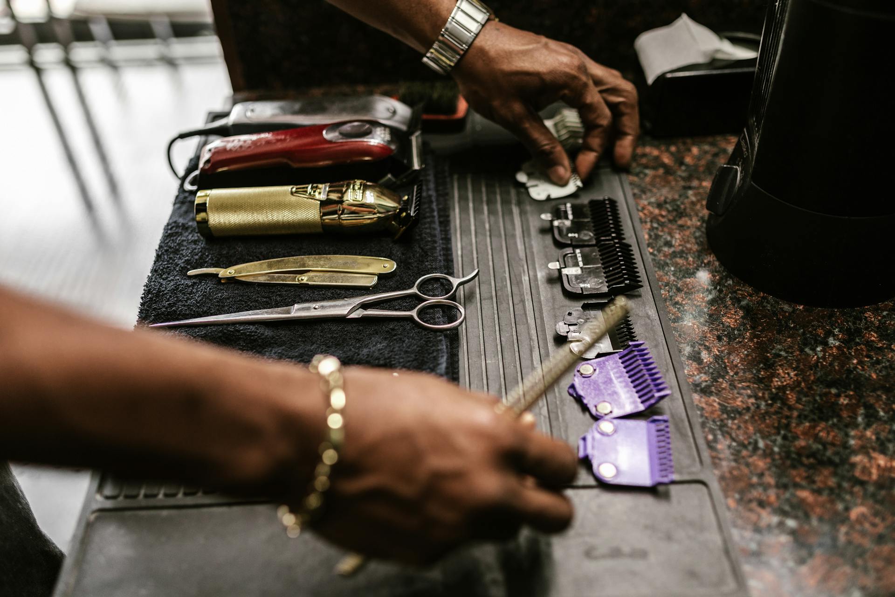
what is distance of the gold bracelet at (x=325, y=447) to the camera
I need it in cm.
38.6 cm.
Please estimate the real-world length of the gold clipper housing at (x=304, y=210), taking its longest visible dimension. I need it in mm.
141 mm.
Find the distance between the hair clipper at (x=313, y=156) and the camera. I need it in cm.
60.2 cm.
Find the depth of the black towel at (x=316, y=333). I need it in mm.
528 mm.
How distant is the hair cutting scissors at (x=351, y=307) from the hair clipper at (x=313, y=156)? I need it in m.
0.126 m.
